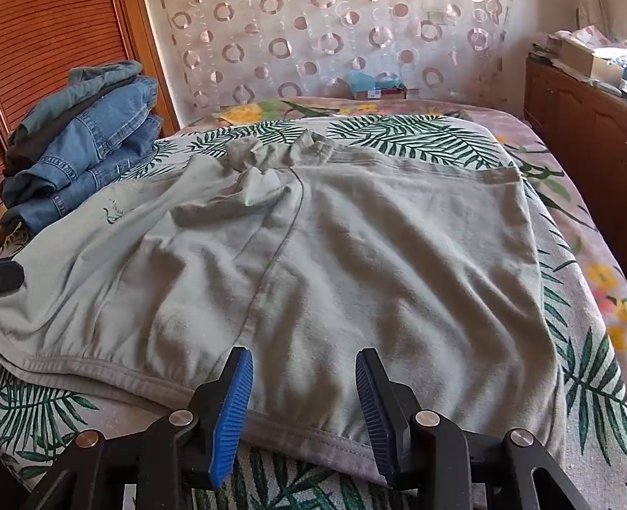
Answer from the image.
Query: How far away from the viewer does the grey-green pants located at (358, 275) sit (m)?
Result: It's roughly 0.167 m from the lens.
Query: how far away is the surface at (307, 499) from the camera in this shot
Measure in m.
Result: 0.091 m, roughly.
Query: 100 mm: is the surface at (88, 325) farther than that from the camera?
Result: yes
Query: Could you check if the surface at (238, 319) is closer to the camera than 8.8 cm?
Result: no
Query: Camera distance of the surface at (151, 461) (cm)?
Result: 5.5 cm, roughly.
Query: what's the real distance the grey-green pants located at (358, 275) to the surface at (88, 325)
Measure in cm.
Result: 16.4 cm
